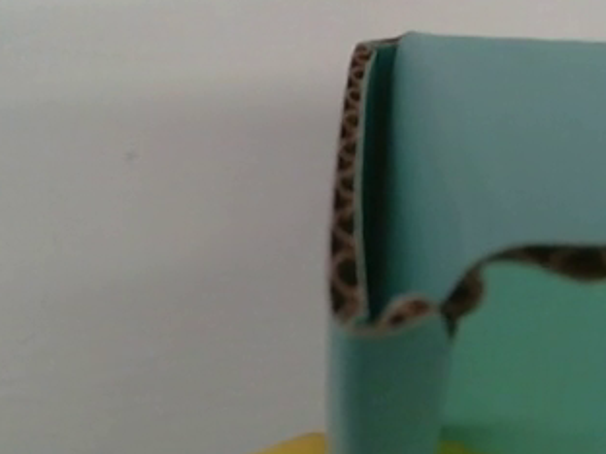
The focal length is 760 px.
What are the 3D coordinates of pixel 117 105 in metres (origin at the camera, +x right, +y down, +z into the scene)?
(-0.052, -0.034, 0.217)

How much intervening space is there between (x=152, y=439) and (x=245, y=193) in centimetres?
6.7

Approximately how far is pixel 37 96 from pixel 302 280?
0.092 metres

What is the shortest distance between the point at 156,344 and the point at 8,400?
0.111 feet

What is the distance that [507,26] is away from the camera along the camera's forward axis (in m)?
0.243

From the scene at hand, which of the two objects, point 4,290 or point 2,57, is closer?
point 4,290

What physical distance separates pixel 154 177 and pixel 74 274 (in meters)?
0.033

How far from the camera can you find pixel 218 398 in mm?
180

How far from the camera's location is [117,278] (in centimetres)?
19.2

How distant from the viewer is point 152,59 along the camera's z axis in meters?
0.225

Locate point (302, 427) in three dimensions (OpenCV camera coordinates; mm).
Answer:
(0, 46, 178)

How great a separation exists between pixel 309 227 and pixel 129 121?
2.34 inches

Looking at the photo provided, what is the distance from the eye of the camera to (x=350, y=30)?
23.7cm

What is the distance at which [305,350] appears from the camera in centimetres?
18.6

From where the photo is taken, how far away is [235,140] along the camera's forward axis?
21.4 centimetres

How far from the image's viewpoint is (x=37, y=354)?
0.182m

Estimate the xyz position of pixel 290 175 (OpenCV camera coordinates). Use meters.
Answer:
(-0.003, -0.014, 0.210)

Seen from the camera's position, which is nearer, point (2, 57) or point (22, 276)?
point (22, 276)

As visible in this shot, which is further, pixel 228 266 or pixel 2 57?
pixel 2 57

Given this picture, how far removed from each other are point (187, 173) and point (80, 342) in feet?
0.171

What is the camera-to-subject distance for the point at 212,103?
22.0cm
